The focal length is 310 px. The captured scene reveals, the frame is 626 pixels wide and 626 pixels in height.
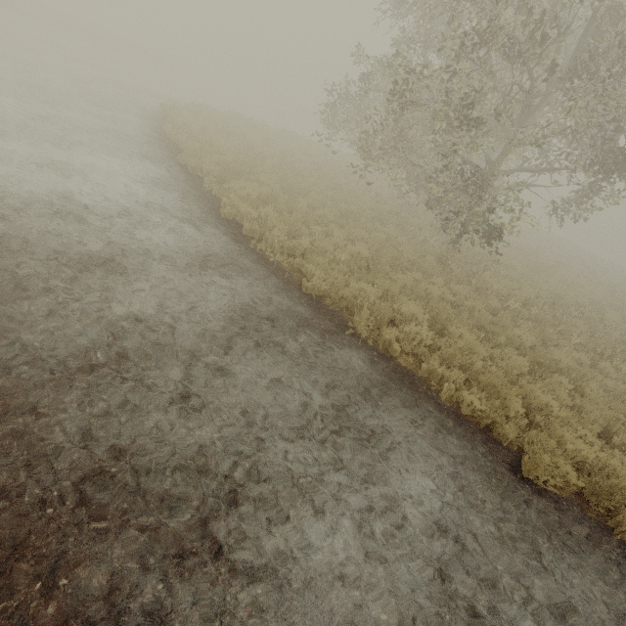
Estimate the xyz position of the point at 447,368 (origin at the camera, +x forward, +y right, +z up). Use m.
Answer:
(6.79, 2.92, -1.20)

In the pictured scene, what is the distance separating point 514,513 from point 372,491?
2.25 m

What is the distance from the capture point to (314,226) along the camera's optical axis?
995 centimetres

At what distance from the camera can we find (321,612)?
286 cm

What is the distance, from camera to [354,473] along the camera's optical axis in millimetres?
4086

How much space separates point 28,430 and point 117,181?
776cm

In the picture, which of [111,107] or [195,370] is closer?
[195,370]

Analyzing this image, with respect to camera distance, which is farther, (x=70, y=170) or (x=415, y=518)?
(x=70, y=170)

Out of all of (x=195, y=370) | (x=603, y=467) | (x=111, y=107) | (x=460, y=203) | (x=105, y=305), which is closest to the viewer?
(x=195, y=370)

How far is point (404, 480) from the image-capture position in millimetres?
4266

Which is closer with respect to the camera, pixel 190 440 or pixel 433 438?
pixel 190 440

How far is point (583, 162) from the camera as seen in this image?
9719 millimetres

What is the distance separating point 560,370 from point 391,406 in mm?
6030

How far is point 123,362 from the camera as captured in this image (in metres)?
4.17

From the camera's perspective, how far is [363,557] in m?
3.35

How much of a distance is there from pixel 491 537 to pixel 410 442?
4.72ft

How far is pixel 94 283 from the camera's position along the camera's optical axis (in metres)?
5.16

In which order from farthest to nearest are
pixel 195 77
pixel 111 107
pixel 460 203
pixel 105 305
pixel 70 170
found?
1. pixel 195 77
2. pixel 111 107
3. pixel 460 203
4. pixel 70 170
5. pixel 105 305

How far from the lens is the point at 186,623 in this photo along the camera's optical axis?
2504mm

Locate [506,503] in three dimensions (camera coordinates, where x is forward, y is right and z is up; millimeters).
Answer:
(4547, 2806, -2764)
